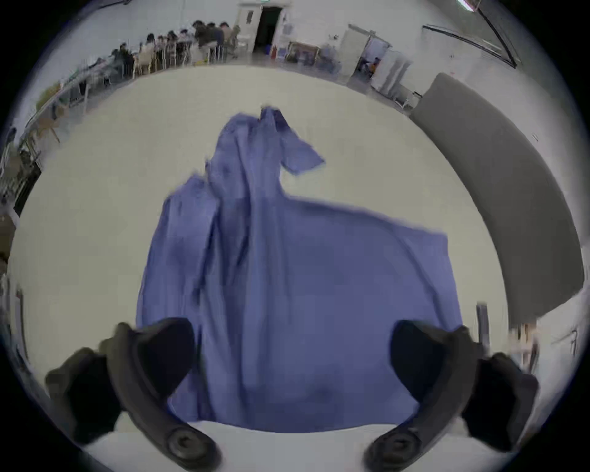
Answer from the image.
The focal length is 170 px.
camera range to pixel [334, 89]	68.1 centimeters
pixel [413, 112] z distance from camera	89.3 centimeters
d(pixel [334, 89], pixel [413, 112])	74.1 centimeters
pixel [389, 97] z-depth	430.4 centimeters
